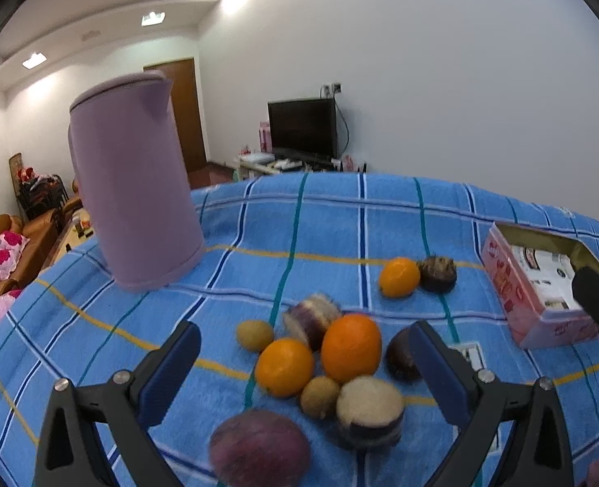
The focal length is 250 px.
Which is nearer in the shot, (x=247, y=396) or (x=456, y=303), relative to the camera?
(x=247, y=396)

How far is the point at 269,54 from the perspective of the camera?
1891 mm

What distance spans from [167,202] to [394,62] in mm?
1527

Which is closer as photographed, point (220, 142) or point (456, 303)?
point (456, 303)

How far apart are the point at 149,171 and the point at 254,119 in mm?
2675

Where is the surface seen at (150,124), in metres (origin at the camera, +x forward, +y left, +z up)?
(0.192, 0.145, 0.117)

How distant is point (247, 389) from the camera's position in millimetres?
146

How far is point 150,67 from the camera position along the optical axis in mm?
2744

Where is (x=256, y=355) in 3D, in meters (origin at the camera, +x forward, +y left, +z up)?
(0.173, 0.032, -0.084)

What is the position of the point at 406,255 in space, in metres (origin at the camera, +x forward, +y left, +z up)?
(0.265, -0.121, -0.013)

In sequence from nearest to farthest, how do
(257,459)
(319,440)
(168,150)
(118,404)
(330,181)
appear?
(118,404), (257,459), (319,440), (168,150), (330,181)

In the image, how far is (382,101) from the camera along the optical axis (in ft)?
4.305

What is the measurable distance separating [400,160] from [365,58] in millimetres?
725

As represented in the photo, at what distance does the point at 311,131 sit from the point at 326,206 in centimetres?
161.1

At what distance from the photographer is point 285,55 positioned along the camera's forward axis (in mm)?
1758

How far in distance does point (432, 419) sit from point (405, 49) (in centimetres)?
161.5

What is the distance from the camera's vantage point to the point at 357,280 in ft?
0.795

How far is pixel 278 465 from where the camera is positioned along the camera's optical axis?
75 mm

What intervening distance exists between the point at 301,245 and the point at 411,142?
4.383 ft

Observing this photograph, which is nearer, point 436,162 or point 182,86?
point 436,162

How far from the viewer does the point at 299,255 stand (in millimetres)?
283

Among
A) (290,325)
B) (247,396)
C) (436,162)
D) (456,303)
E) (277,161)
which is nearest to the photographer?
(247,396)

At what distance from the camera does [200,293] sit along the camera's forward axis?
23.6 centimetres
